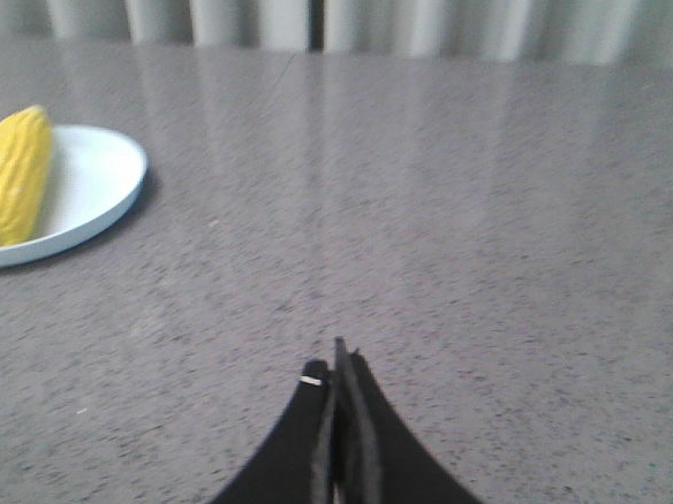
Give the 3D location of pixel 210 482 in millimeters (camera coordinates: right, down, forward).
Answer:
(-55, 101, 249)

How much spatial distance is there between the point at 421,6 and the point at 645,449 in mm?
574

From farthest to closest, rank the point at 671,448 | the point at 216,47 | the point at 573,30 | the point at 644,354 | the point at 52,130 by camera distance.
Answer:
1. the point at 216,47
2. the point at 573,30
3. the point at 52,130
4. the point at 644,354
5. the point at 671,448

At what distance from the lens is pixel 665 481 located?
0.833 feet

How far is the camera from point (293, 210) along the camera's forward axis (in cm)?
43.2

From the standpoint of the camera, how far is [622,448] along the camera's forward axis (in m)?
0.268

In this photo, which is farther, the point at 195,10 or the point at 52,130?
the point at 195,10

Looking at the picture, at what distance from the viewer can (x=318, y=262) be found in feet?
1.239

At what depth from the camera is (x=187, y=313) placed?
1.104 feet

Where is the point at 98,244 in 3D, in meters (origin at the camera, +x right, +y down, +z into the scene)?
(-0.164, -0.005, 0.391)

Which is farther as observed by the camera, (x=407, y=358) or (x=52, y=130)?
(x=52, y=130)

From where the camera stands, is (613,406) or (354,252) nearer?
(613,406)

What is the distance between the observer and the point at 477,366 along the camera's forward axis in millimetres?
307

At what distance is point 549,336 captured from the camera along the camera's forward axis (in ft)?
1.070

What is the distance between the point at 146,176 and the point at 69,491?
0.283 meters

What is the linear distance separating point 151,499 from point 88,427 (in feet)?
0.176

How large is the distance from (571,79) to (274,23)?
37.3cm

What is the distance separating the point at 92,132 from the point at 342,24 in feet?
1.218

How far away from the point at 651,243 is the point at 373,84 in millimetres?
356

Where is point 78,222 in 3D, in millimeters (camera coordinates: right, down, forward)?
(-186, -21, 408)

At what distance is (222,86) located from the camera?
638 mm

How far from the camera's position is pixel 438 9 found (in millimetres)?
688

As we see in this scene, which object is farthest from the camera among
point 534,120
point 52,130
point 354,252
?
point 534,120
